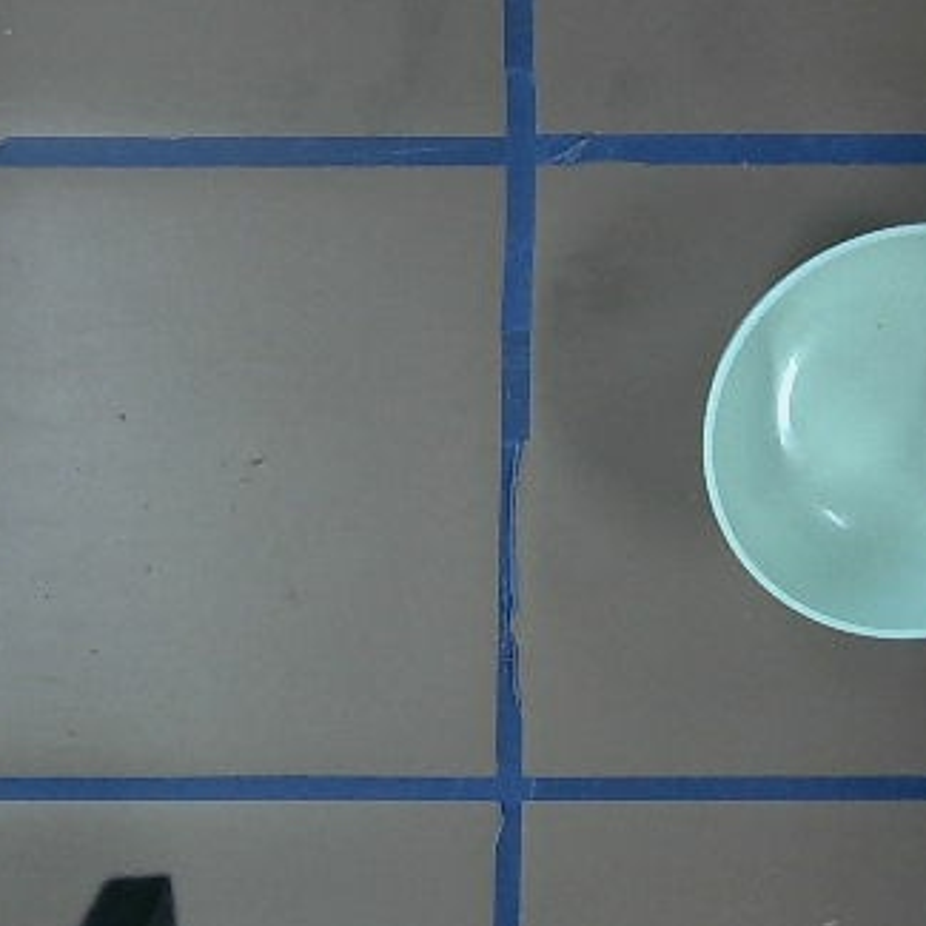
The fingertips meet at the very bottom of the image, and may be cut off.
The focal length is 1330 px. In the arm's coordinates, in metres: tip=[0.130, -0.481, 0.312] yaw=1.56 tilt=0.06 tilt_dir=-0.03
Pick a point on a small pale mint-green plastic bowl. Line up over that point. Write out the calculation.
Small pale mint-green plastic bowl: pixel (918, 406)
Where the gripper would land: (509, 432)
Error right in the image ≈ 0.143 m
Error up in the image ≈ 0.009 m
Image right, in the arm's axes = (cos(yaw), sin(yaw)) = (cos(1.56), sin(1.56)) = (0.011, 1.000)
Image up, in the arm's axes = (-sin(yaw), cos(yaw)) = (-1.000, 0.011)
Move = error right · image right + error up · image up = 0.143 · (0.011, 1.000) + 0.009 · (-1.000, 0.011) = (-0.007, 0.143) m
Target = tip + move = (0.130, -0.481) + (-0.007, 0.143) = (0.123, -0.338) m
Length of the move = √((-0.007)² + 0.143²) = 0.143 m
Already lined up (within 0.02 m)? 0.143 ≥ 0.02, so no
